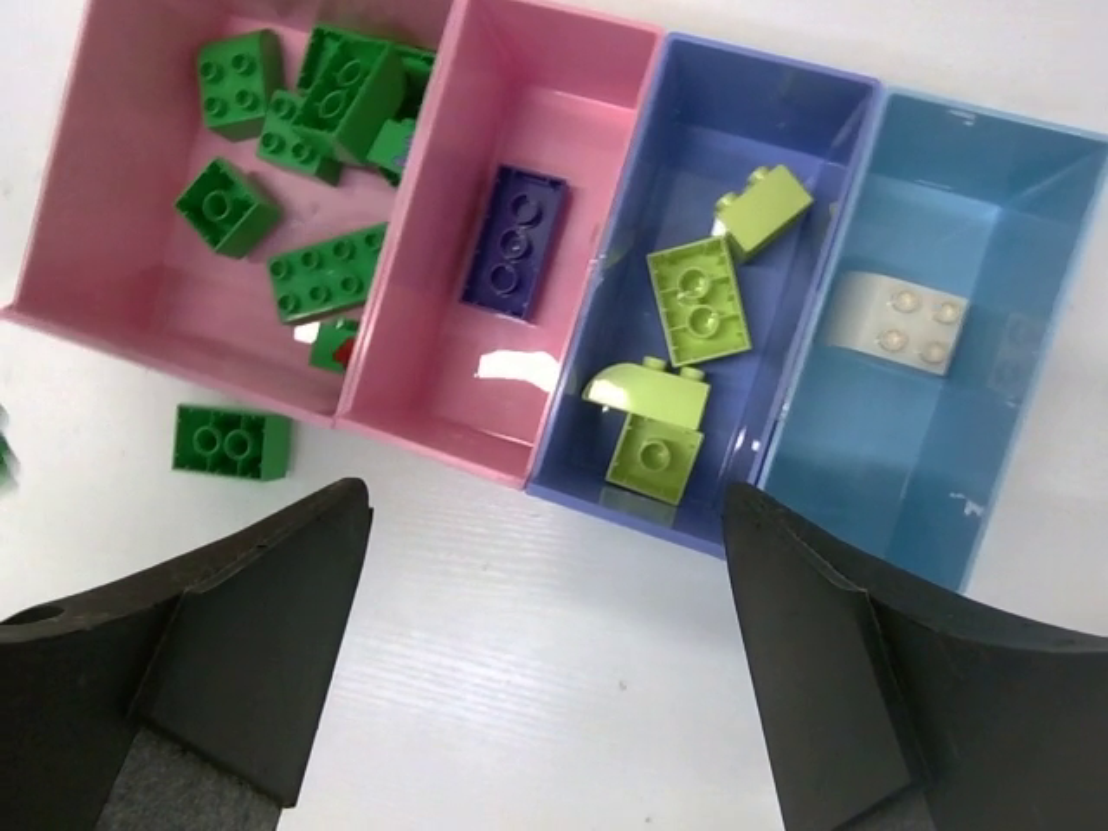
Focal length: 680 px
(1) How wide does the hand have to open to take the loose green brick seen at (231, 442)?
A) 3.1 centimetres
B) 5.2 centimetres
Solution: A)
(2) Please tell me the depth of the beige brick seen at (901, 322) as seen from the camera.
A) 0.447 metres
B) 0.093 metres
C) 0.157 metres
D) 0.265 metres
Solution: D)
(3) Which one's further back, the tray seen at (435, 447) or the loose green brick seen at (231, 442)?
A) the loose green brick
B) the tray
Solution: A)
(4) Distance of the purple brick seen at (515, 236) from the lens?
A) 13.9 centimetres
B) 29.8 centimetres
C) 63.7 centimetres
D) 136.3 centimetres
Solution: B)
